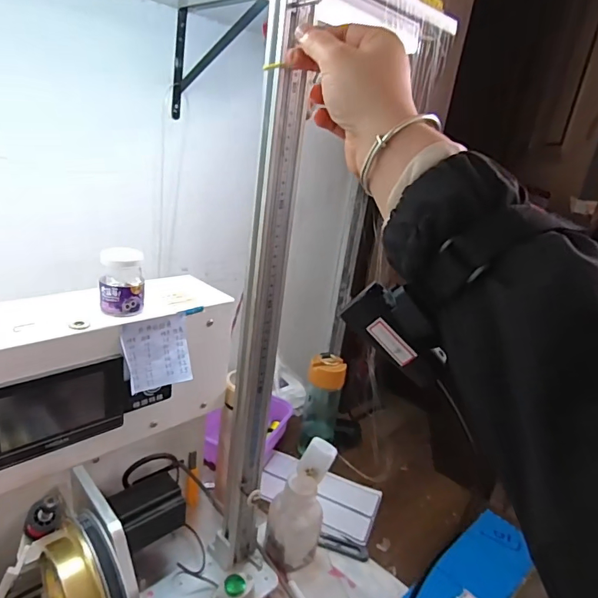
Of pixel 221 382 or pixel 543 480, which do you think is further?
pixel 221 382

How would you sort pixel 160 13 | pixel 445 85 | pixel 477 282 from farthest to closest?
pixel 445 85
pixel 160 13
pixel 477 282

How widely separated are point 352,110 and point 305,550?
0.527m

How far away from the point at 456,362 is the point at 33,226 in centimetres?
62.3

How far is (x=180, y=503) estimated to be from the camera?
517 mm

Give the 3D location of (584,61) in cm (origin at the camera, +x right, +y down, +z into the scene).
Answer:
(66.9, -57.0, 115.4)

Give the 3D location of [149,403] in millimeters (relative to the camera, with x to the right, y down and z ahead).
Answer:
(-168, 115, 476)

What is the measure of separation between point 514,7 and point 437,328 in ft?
6.245

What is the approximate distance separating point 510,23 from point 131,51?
1.636 metres

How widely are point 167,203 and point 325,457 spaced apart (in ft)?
1.595

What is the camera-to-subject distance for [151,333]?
1.477ft

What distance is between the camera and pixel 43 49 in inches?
21.92

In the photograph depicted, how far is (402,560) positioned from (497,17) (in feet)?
6.297

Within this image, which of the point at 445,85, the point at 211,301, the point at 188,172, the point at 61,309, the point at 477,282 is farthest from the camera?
the point at 445,85

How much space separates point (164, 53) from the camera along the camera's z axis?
0.656 m

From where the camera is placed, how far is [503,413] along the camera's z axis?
229 mm

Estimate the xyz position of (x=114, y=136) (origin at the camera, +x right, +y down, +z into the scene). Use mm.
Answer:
(-293, -256, 662)

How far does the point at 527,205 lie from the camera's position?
0.849 feet

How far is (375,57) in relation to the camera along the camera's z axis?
304 mm

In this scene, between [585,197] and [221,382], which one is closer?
[221,382]

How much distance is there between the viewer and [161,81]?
0.669m

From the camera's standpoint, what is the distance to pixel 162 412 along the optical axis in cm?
50.5

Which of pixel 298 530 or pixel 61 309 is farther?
pixel 298 530
